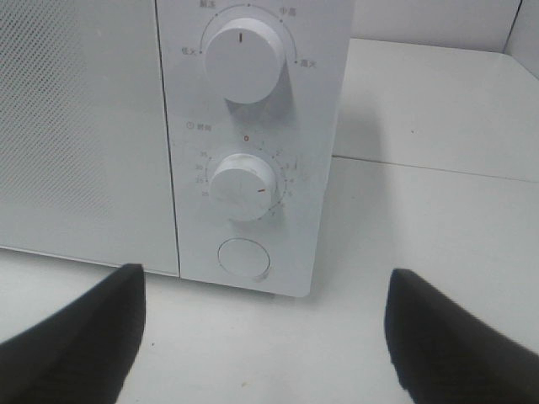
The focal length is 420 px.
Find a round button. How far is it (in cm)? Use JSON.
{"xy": [242, 257], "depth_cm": 27.9}
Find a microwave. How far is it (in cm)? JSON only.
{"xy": [167, 125], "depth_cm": 23.8}
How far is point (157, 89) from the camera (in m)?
0.227
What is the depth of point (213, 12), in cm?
20.1
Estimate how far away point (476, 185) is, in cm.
46.4
